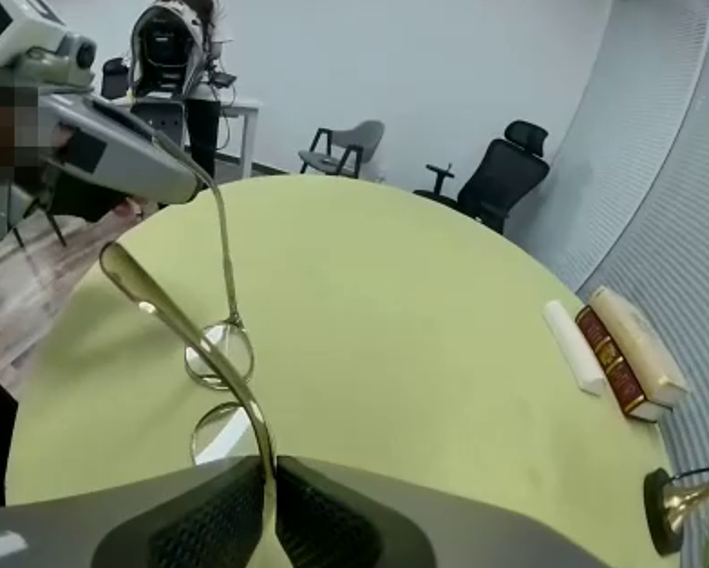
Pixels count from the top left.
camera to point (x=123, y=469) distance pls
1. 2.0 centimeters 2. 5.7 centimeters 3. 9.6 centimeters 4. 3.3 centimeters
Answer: 3. 9.6 centimeters
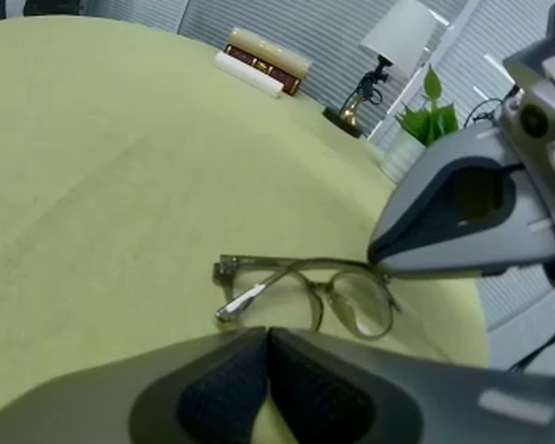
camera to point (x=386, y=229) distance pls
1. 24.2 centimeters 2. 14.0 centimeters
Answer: 2. 14.0 centimeters
